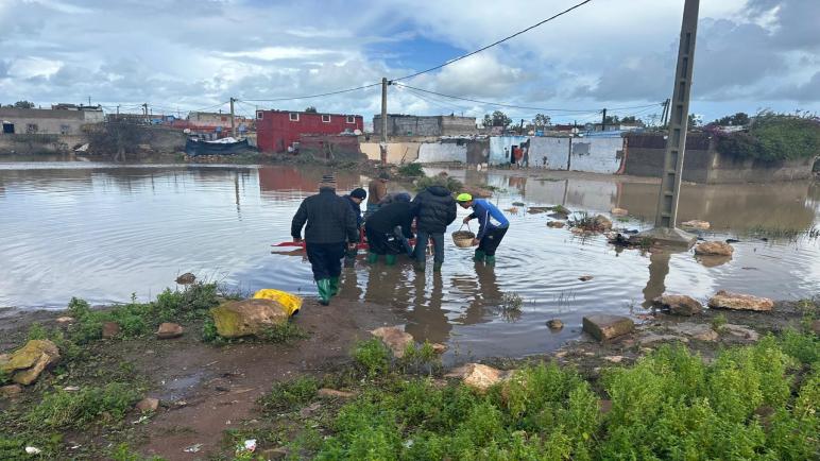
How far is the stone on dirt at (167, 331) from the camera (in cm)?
567.6
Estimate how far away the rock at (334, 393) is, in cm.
441.8
